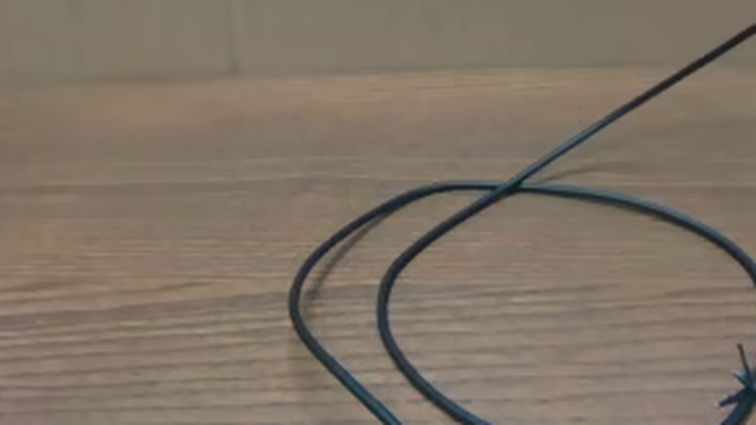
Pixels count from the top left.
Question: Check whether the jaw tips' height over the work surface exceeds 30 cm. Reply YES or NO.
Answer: NO

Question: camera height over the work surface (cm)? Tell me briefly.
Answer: The camera is at 25.8 cm.

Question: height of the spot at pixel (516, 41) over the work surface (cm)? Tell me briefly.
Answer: It's 2.1 cm up.

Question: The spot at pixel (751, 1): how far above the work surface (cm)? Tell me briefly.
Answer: Its height is 4.5 cm.

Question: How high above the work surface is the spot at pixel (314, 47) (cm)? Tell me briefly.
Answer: It's 2.0 cm up.

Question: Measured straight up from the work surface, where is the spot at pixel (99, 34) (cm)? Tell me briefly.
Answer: It's 3.6 cm up.

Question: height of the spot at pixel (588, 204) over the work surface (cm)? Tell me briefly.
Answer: Its height is 0.0 cm.

